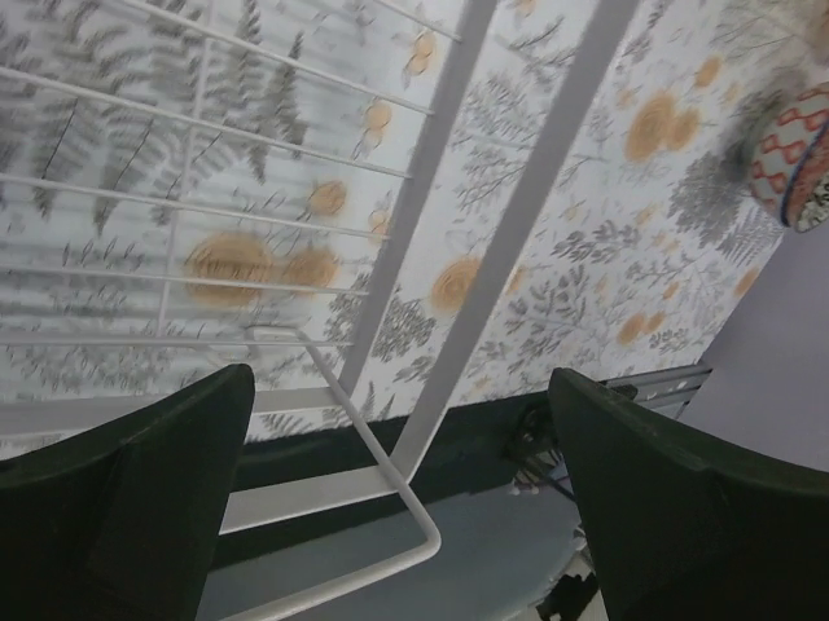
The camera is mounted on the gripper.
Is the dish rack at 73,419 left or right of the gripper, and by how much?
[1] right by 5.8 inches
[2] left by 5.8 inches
2
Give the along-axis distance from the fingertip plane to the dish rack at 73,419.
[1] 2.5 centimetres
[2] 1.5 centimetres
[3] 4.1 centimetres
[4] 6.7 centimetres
1
